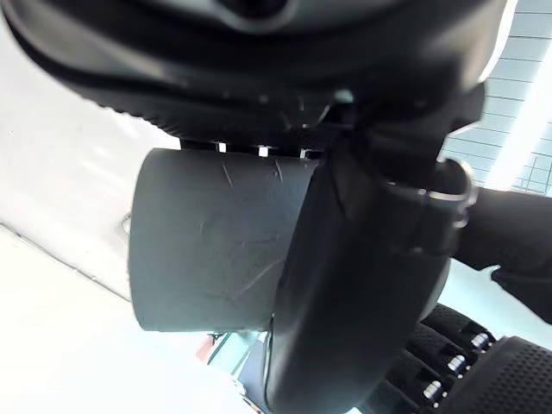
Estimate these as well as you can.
1. How far does pixel column 537, row 228 lie from the point of view of this shot?
a) 0.02 m
b) 0.04 m
c) 0.07 m
c
2. Tell me: pixel column 20, row 216 or pixel column 307, row 366, which is nearer the camera?
a) pixel column 20, row 216
b) pixel column 307, row 366
b
3. the depth at pixel column 289, row 220?
a) 0.02 m
b) 0.01 m
c) 0.04 m
d) 0.08 m
d
4. How far is pixel column 344, row 360 from where the picture was taken?
a) 0.13 m
b) 0.03 m
c) 0.02 m
d) 0.07 m
d
5. Estimate the real-world distance between pixel column 537, row 228 and pixel column 20, row 216.
a) 0.48 m
b) 0.77 m
b
6. Does pixel column 166, row 214 fall at a range of less than 0.16 m from the camera?
a) Yes
b) No
a
7. How far off is pixel column 194, row 171 from whoever took this picture?
a) 0.02 m
b) 0.04 m
c) 0.08 m
d) 0.18 m
c
8. How far from pixel column 289, row 220 is pixel column 344, row 360?
a) 0.08 m
b) 0.04 m
c) 0.02 m
b
